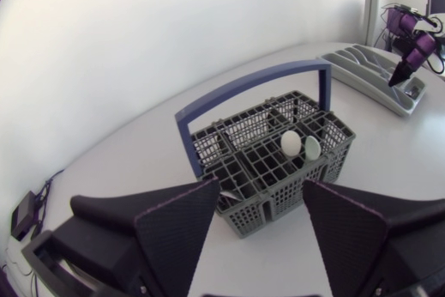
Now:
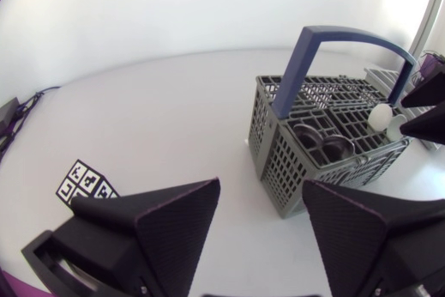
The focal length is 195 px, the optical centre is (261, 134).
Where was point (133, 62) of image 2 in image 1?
[109, 129]
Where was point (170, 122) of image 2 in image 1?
[148, 180]
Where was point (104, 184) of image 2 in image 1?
hidden
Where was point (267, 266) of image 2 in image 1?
[236, 277]
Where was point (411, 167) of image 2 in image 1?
[377, 151]
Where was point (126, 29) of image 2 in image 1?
[93, 106]
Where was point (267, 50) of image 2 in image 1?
[220, 75]
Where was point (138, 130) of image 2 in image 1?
[128, 193]
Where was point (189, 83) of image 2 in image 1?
[156, 138]
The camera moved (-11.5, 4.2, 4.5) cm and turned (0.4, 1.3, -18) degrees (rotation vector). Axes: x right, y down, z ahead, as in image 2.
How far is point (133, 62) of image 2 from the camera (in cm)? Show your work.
Same point in image 1: (109, 129)
Lens distortion: too large to triangulate
Depth by eye ~ 45.5 cm
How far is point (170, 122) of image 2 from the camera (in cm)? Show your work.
Same point in image 1: (148, 180)
Lens distortion: too large to triangulate
Depth by eye ~ 32.0 cm
